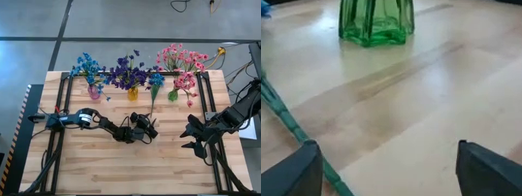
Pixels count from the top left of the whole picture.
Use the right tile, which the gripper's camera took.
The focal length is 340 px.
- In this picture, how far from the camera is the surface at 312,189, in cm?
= 9
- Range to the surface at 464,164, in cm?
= 10
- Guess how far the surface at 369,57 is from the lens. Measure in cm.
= 24
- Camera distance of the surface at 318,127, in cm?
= 16
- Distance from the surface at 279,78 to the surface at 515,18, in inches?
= 9
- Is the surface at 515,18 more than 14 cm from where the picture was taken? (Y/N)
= Y
